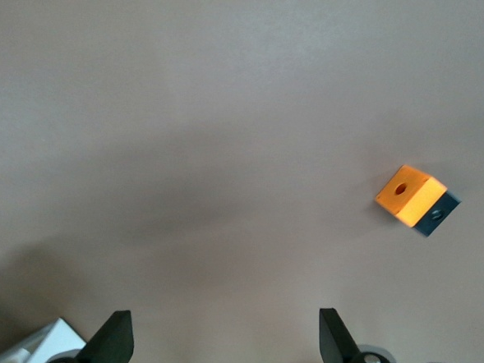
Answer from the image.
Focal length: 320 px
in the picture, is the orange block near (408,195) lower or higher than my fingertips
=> higher
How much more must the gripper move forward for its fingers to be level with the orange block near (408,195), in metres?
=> 0.293
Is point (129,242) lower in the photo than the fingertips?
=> no
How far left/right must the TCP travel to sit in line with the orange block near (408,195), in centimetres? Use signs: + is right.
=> +24.5
